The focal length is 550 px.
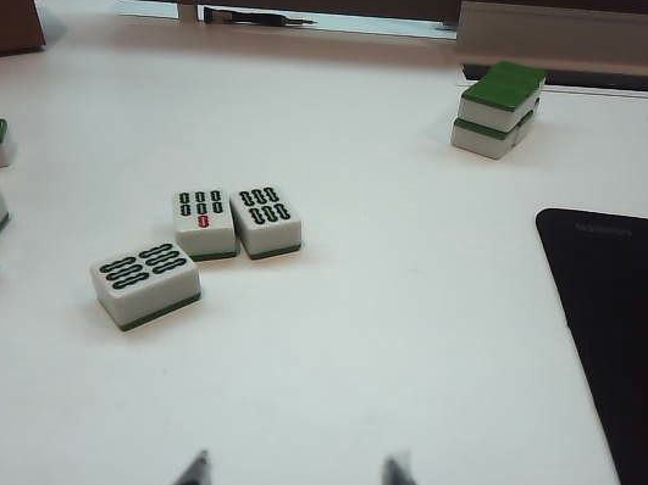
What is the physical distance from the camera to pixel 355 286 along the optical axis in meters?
0.308

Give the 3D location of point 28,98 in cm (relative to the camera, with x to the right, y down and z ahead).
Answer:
(-25.0, -12.2, 48.9)

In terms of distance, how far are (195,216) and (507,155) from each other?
0.264 metres

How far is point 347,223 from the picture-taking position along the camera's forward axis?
1.177ft

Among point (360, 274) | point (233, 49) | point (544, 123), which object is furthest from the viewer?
point (233, 49)

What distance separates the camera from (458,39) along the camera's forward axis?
2.121ft

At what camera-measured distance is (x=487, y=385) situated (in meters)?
0.255

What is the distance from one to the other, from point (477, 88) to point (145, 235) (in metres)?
0.280

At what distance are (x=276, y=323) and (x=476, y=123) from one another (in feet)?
0.827

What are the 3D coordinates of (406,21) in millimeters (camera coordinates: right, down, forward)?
(110, -292, 739)

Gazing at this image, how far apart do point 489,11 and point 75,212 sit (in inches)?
19.65

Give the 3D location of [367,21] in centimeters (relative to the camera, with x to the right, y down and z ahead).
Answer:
(5.7, -28.7, 72.9)

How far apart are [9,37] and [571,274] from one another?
55.4cm

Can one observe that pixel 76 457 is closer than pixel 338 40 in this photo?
Yes

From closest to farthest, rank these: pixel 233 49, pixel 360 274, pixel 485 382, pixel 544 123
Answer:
1. pixel 485 382
2. pixel 360 274
3. pixel 544 123
4. pixel 233 49

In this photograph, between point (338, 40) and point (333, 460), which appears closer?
point (333, 460)

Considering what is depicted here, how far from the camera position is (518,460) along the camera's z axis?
0.734ft

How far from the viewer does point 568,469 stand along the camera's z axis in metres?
0.221

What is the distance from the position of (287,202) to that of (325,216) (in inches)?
1.53

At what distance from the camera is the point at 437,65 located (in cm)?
61.3

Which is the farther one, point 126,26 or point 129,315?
point 126,26

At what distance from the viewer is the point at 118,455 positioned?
0.726 feet

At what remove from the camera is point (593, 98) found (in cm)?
55.8
